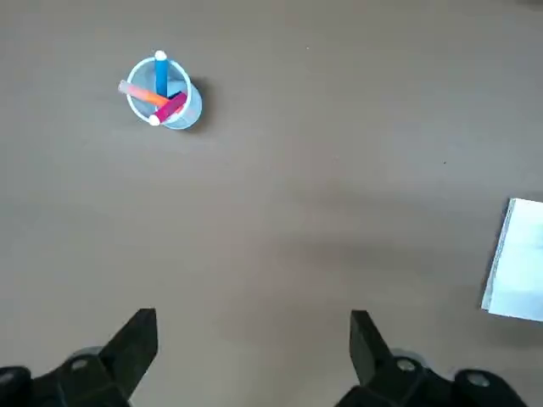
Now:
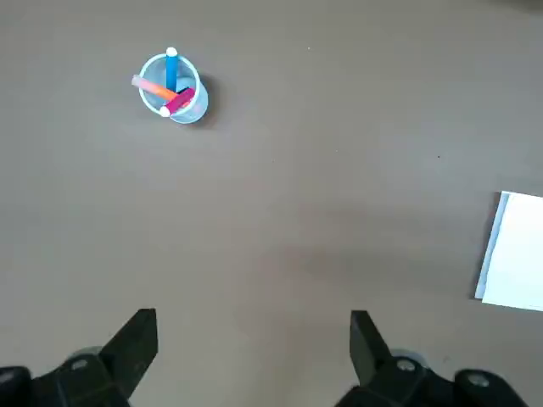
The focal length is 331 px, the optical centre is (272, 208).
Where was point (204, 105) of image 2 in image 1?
[198, 109]
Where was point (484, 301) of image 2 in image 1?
[490, 312]
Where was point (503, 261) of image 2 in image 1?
[510, 270]
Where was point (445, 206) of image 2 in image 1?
[450, 213]
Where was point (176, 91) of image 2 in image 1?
[167, 97]
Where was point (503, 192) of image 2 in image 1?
[512, 198]
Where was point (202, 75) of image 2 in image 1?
[195, 78]
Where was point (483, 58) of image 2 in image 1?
[491, 58]
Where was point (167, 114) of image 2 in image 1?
[157, 123]
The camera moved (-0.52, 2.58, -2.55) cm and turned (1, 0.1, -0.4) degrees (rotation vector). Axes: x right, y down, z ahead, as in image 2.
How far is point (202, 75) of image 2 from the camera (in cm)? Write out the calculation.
Same point in image 1: (195, 78)
Lens distortion: small
Corrected for the turn = (195, 78) rotated by (-1, -0.1, 0.4) degrees = (196, 84)
Disparity in y = 84 - 75 = 9 px, too small to triangulate
Depth ≈ 57.5 cm
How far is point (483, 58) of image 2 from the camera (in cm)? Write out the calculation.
Same point in image 1: (491, 58)
Lens distortion: small
Corrected for the turn = (491, 58) rotated by (-1, -0.1, 0.4) degrees = (490, 67)
Disparity in y = 67 - 58 = 9 px, too small to triangulate
Depth ≈ 57.6 cm
